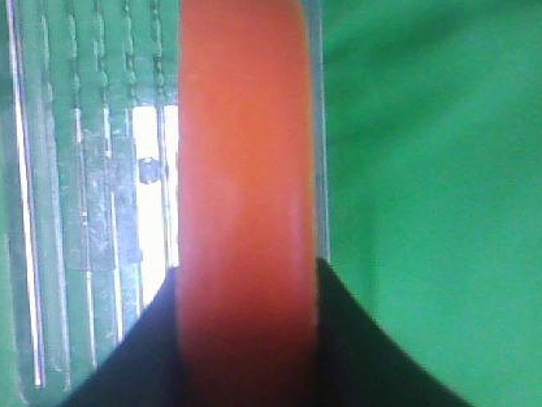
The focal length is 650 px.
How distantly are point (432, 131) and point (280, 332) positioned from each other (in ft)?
0.557

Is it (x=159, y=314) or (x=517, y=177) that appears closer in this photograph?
(x=159, y=314)

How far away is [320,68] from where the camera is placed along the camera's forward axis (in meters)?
0.234

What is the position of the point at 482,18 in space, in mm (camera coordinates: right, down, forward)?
(74, -64, 226)

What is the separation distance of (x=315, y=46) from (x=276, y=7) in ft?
0.484

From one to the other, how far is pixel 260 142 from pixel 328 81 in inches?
6.31

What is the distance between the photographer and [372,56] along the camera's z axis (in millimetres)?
232

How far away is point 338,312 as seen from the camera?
0.099 metres

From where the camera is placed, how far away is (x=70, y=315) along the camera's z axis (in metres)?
0.258

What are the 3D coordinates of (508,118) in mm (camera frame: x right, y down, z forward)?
(83, -30, 232)

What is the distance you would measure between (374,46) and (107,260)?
13.0cm

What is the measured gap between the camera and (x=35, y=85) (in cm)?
24.6

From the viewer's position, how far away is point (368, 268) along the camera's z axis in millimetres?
246

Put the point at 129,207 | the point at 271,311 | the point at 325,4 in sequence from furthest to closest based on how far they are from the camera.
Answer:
the point at 129,207
the point at 325,4
the point at 271,311

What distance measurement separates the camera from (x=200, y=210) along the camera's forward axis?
7.9 centimetres

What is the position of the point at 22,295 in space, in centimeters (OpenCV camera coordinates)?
(-9.9, 3.7, 26.0)

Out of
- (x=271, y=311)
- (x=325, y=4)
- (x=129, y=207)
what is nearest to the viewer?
(x=271, y=311)

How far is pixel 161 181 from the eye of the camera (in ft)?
0.814

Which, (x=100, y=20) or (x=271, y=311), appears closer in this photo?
(x=271, y=311)

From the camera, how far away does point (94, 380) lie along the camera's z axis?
3.23 inches

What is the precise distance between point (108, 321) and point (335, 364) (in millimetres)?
188

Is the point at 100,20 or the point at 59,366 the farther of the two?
the point at 59,366

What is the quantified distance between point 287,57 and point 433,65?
159mm
